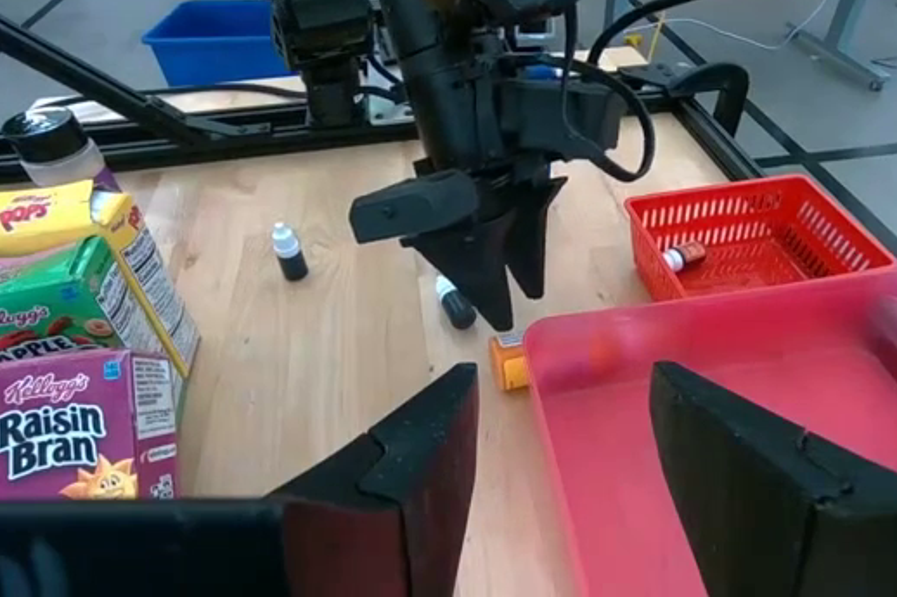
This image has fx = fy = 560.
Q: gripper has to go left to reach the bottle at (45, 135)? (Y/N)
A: Y
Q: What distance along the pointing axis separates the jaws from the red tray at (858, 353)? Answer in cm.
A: Roughly 24.0 cm
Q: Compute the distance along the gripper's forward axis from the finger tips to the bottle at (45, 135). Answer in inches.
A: Roughly 11.9 in
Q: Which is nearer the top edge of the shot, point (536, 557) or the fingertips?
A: The fingertips
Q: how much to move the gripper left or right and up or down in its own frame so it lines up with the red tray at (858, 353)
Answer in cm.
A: 22.4 cm to the right, 11.7 cm down
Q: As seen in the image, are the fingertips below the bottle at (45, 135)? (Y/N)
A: Y
